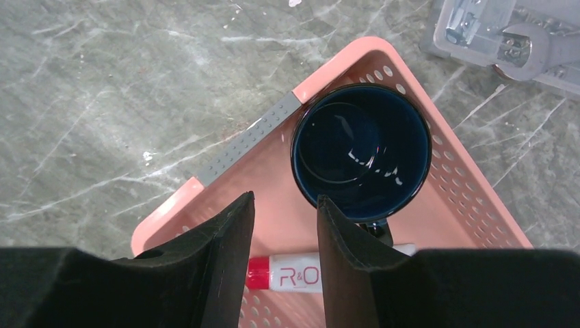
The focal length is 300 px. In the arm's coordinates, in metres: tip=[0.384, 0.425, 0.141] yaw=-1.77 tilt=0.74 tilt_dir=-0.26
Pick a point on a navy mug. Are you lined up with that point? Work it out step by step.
Navy mug: pixel (362, 152)
Going straight down, the gripper lands at: (281, 166)
Error right in the image: about 0.070 m
Error up in the image: about 0.014 m
Image right, in the arm's axes = (cos(yaw), sin(yaw)) = (cos(-1.77), sin(-1.77)) = (-0.198, -0.980)
Image up, in the arm's axes = (-sin(yaw), cos(yaw)) = (0.980, -0.198)
Move = error right * image right + error up * image up = 0.070 * (-0.198, -0.980) + 0.014 * (0.980, -0.198) = (0.000, -0.071) m
Goal = tip + move = (0.384, 0.425) + (0.000, -0.071) = (0.384, 0.354) m
Length of the move = sqrt(0.000^2 + (-0.071)^2) = 0.071 m
Lined up (within 0.02 m)? 0.071 >= 0.02, so no
